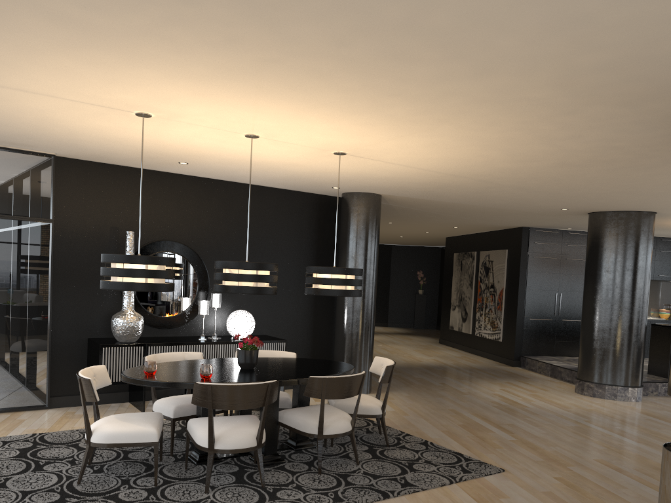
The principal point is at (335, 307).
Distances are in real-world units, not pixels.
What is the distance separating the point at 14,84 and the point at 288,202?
14.2 feet

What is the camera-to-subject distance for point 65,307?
20.8 feet

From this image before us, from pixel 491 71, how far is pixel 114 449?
4.15m

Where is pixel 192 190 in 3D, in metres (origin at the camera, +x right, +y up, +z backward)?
(-1.74, 1.42, -7.07)

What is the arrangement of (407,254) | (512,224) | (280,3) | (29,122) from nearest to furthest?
(280,3) → (29,122) → (512,224) → (407,254)

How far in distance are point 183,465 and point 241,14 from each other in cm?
341

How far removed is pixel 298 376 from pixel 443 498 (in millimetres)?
1455

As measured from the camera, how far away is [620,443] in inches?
239

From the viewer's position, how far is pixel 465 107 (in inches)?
149

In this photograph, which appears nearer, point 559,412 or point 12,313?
point 12,313

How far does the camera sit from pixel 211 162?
20.2 feet

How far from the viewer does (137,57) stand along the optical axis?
3.16 metres

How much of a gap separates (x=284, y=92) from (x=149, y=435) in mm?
2544

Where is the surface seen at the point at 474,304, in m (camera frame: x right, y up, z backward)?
(3.14, 0.05, -13.10)

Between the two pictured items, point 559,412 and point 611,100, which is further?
point 559,412

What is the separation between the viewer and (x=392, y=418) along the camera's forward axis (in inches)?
262

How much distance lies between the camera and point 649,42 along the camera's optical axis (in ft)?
8.71

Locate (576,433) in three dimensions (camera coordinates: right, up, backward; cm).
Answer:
(267, -140, -639)

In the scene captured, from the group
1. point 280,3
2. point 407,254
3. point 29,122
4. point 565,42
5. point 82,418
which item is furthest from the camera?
point 407,254

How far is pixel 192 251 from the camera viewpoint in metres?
7.09

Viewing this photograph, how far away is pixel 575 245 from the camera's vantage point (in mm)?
11395

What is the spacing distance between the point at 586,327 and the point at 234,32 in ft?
24.4

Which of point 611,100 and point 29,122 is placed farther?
point 29,122
